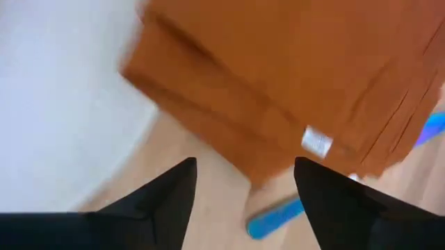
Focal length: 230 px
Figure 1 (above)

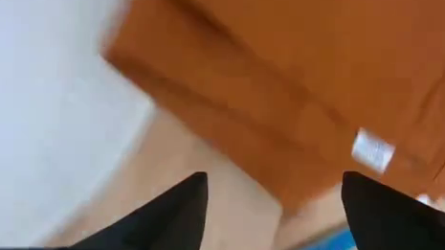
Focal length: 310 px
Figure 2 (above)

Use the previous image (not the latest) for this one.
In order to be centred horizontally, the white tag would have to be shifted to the left.
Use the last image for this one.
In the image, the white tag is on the right.
